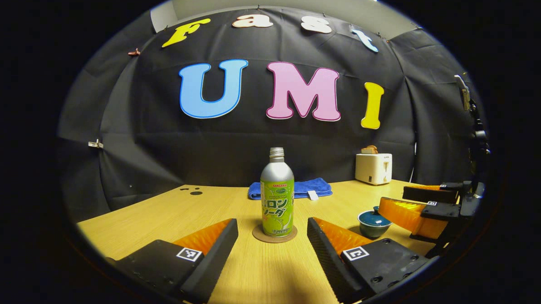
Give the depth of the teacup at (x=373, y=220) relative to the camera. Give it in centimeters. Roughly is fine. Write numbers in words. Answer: Eighteen centimetres
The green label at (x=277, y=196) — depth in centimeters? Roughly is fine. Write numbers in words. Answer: Twenty-four centimetres
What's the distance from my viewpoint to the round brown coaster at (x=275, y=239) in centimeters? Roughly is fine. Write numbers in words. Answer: Twenty-three centimetres
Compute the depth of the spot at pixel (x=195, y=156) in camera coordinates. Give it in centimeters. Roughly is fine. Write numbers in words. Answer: Fifty-nine centimetres
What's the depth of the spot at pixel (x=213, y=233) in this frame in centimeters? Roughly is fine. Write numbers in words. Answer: Ten centimetres
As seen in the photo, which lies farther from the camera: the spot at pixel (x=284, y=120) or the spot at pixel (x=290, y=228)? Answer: The spot at pixel (x=284, y=120)
